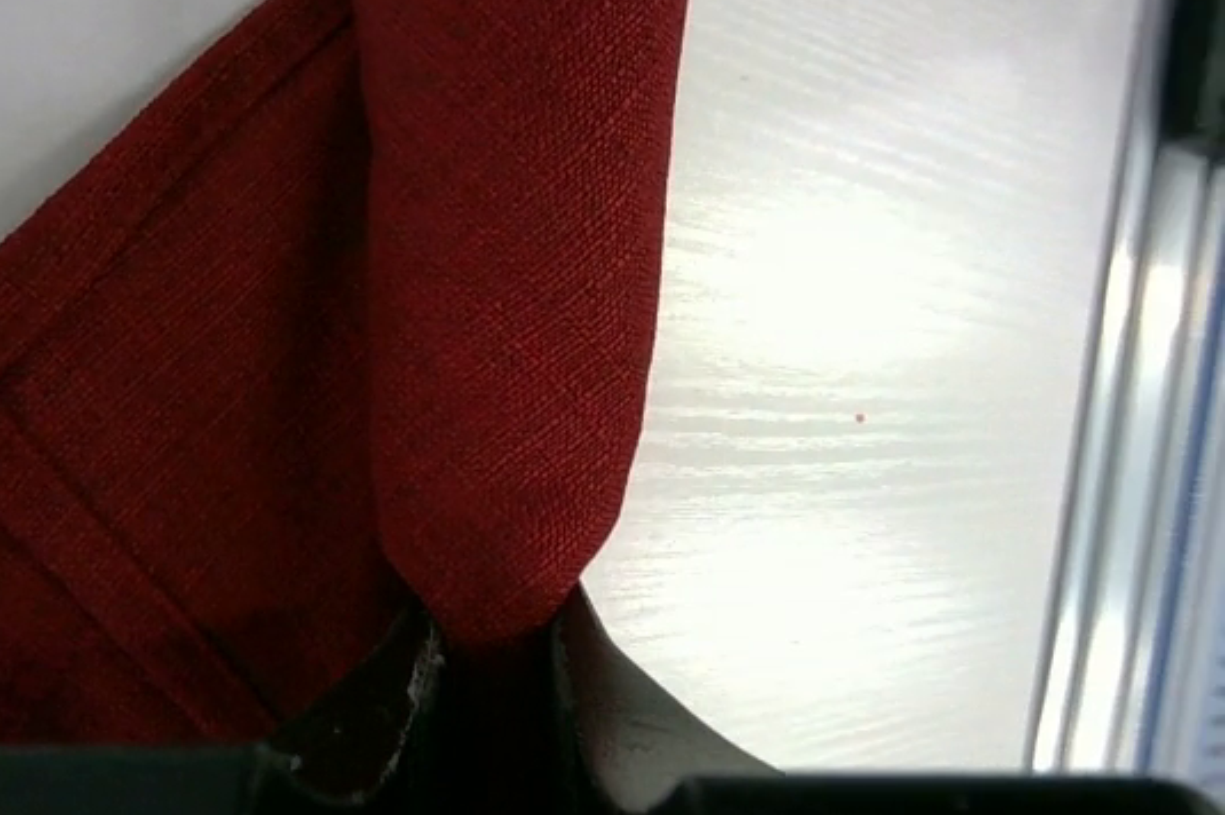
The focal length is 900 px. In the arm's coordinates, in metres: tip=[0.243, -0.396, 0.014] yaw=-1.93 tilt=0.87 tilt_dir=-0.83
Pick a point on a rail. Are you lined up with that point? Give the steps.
Rail: pixel (1134, 500)
Where the gripper would land if lowered vertically: (474, 582)
Error right in the picture ~ 0.227 m
Error up in the picture ~ -0.004 m
Picture right, in the arm's axes = (cos(yaw), sin(yaw)) = (cos(-1.93), sin(-1.93)) = (-0.352, -0.936)
Picture up, in the arm's axes = (-sin(yaw), cos(yaw)) = (0.936, -0.352)
Move = error right * picture right + error up * picture up = 0.227 * (-0.352, -0.936) + (-0.004) * (0.936, -0.352) = (-0.084, -0.211) m
Target = tip + move = (0.243, -0.396) + (-0.084, -0.211) = (0.159, -0.607) m
Distance to move = sqrt((-0.084)**2 + (-0.211)**2) = 0.227 m
Lined up (within 0.02 m)? 0.227 >= 0.02, so no
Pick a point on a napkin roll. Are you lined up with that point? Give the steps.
Napkin roll: pixel (516, 271)
Where the gripper would land if lowered vertically: (474, 582)
Error right in the picture ~ -0.009 m (measured in the arm's xy plane; from this camera angle, the point appears right of the landing spot)
Error up in the picture ~ 0.050 m
Picture right, in the arm's axes = (cos(yaw), sin(yaw)) = (cos(-1.93), sin(-1.93)) = (-0.352, -0.936)
Picture up, in the arm's axes = (-sin(yaw), cos(yaw)) = (0.936, -0.352)
Move = error right * picture right + error up * picture up = -0.009 * (-0.352, -0.936) + 0.050 * (0.936, -0.352) = (0.050, -0.009) m
Target = tip + move = (0.243, -0.396) + (0.050, -0.009) = (0.293, -0.405) m
Distance to move = sqrt(0.050**2 + (-0.009)**2) = 0.051 m
Lined up (within 0.02 m)? 0.051 >= 0.02, so no
